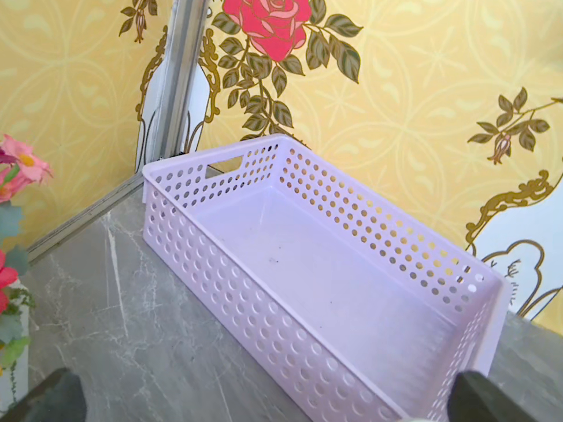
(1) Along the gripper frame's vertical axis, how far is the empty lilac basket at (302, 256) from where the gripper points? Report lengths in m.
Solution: 0.222 down
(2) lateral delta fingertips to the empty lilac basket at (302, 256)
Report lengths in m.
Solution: 0.054 to the right
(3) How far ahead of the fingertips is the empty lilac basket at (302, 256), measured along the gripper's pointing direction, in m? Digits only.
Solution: 0.329
